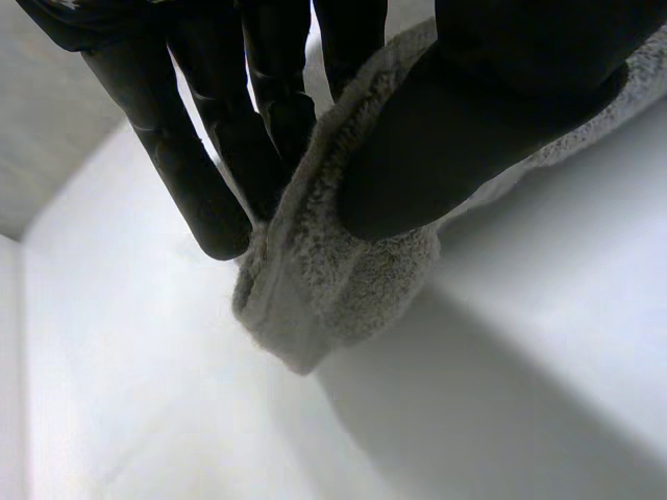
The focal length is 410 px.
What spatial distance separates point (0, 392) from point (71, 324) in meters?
0.084

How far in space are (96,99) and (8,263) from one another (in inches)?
10.79

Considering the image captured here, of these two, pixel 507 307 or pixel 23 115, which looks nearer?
pixel 507 307

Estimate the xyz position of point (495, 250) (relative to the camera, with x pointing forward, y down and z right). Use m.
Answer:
(0.225, -0.002, 0.089)

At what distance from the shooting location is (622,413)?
0.173 m

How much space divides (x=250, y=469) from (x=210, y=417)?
4.9 cm

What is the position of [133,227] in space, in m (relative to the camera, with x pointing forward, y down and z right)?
(0.446, -0.028, -0.220)

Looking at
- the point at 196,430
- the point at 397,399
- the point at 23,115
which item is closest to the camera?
the point at 397,399

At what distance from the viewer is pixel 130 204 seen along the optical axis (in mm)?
479

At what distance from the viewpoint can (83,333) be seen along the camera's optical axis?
0.400 metres

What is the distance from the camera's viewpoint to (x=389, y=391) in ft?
0.723

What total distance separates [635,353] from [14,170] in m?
0.774

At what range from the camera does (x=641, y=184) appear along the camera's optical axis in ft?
0.673

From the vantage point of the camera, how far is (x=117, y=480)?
291 mm

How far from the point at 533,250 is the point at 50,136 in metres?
0.695

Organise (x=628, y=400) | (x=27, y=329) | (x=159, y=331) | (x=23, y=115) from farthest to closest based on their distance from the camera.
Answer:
(x=23, y=115) → (x=27, y=329) → (x=159, y=331) → (x=628, y=400)

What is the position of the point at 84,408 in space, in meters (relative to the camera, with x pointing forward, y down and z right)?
(0.346, 0.133, -0.213)

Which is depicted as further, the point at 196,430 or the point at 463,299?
the point at 196,430

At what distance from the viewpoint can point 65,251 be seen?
0.521m

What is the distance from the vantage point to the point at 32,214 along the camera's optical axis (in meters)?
0.653

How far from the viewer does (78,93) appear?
61.2 cm

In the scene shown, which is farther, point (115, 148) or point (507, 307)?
point (115, 148)

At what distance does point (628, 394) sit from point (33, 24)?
75.1cm
